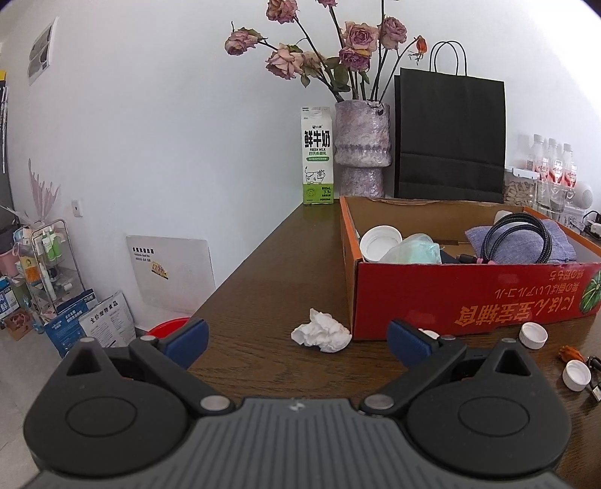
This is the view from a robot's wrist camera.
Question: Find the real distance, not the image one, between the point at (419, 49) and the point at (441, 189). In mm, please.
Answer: 305

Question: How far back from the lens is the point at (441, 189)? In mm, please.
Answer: 553

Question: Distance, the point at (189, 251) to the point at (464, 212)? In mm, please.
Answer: 858

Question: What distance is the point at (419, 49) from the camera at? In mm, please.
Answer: 375

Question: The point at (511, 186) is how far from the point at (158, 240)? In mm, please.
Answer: 1124

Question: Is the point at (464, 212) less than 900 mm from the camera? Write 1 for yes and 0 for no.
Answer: 1

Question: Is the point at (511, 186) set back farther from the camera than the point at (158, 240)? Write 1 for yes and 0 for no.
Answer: 0

